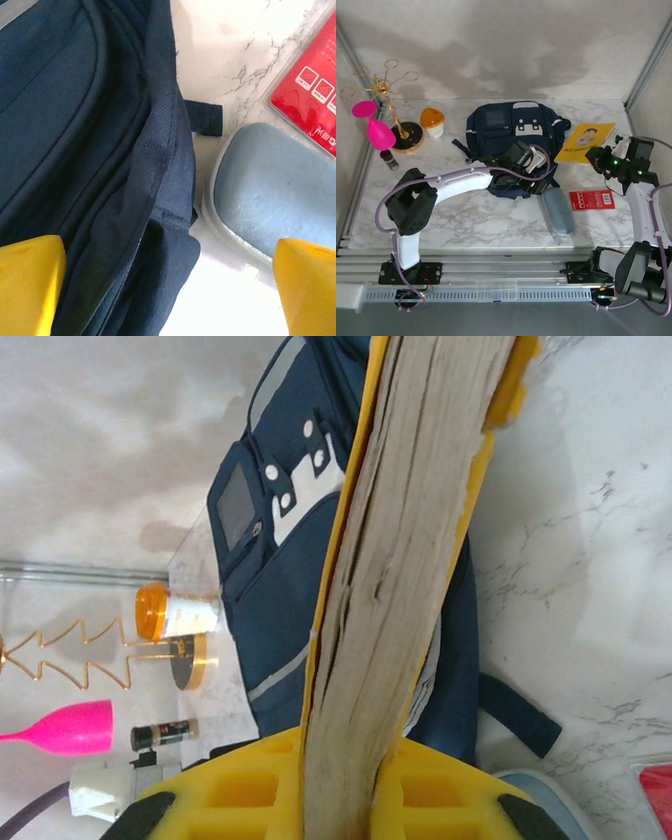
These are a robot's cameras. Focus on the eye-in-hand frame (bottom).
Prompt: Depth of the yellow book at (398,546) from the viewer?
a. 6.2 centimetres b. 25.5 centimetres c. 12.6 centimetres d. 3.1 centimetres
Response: a

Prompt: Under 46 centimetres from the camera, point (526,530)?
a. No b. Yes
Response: b

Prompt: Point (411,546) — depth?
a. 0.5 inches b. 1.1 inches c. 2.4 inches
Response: c

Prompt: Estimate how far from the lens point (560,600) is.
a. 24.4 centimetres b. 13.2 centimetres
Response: a

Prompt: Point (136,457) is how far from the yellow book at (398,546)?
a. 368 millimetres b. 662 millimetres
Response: b

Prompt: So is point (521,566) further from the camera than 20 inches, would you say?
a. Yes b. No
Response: b

